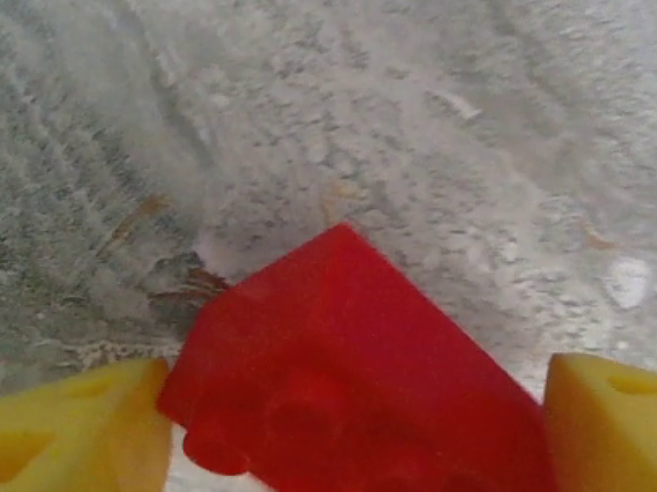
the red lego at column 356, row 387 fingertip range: 1.7 centimetres.
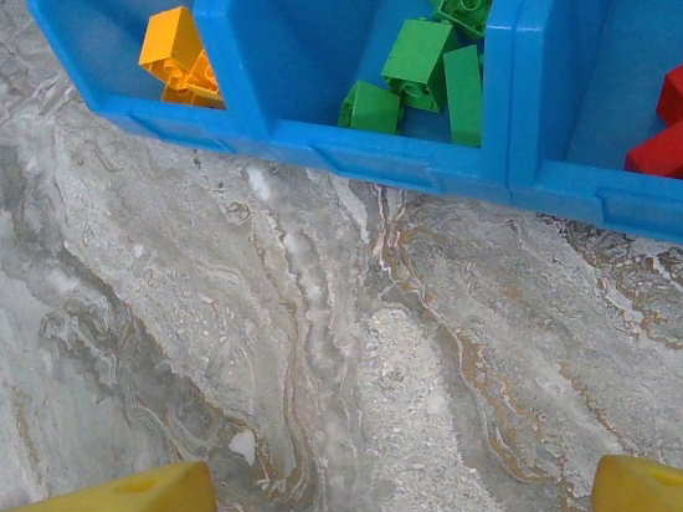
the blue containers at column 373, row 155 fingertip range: 19.5 centimetres.
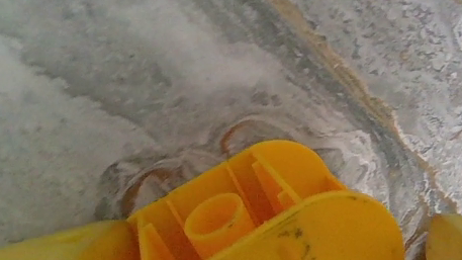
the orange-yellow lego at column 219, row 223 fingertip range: 1.7 centimetres.
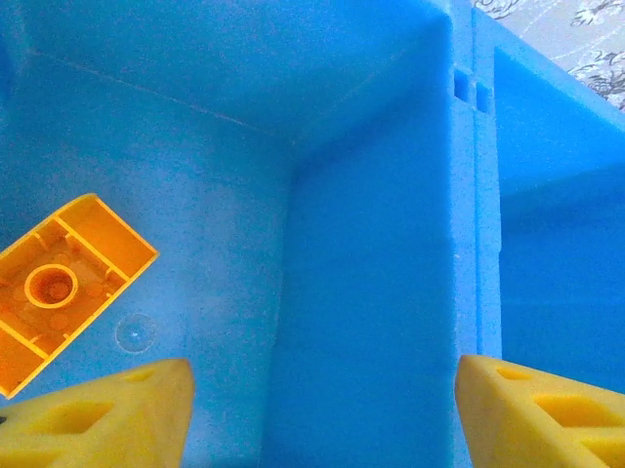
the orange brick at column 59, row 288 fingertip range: 9.9 centimetres.
